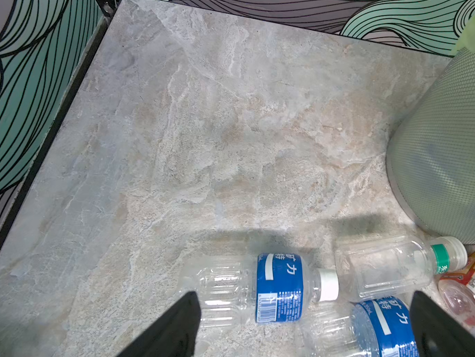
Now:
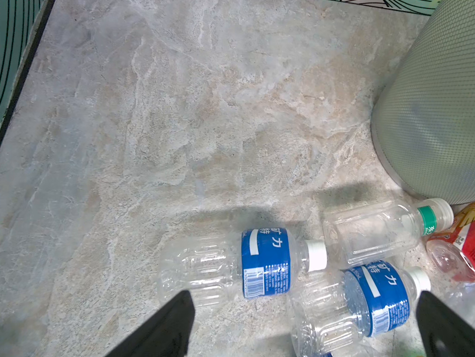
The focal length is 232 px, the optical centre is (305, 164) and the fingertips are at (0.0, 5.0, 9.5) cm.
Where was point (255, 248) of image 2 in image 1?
[270, 273]
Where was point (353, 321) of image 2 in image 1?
out of view
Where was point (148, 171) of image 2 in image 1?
[174, 188]
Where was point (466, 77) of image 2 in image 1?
out of view
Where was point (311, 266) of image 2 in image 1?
[322, 296]
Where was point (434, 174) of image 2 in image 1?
[448, 213]
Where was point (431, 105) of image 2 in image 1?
[446, 147]
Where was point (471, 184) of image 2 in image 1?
out of view
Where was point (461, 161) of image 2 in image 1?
out of view
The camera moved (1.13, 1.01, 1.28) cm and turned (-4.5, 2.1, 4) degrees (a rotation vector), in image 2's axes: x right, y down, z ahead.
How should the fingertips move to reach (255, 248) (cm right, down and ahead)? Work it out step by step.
In image 1: (270, 273)
Lens distortion: small
With the camera's turn undone = (270, 273) rotated by (4.5, -2.1, -4) degrees = (269, 254)
Shift in x = 269 - 255 = 14 px
Pixels from centre = 269 - 305 = -36 px
Depth = (focal length * move right - pixels from centre * move ahead) / shift = (232 * 1.13 - (-36) * 1.28) / 14 = (262.16 - (-46.08)) / 14 = 308.24 / 14 = 22.0 cm
Right of the camera ~ -4.8 cm
Down from the camera ~ 7.4 cm
Offset = (right, down, depth) - fingertips = (-4.8, 7.4, 22.0) - (0.0, 5.0, 9.5) = (-4.8, 2.4, 12.5) cm
Between the fingers? no
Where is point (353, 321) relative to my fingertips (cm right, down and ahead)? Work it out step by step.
In image 1: out of view, so can't triangulate
Estimated depth ~ 25.7 cm
Right of the camera ~ 5.3 cm
Down from the camera ~ 16.2 cm
Offset = (right, down, depth) - fingertips = (5.3, 16.2, 25.7) - (0.0, 5.0, 9.5) = (5.3, 11.2, 16.2) cm
Between the fingers? no
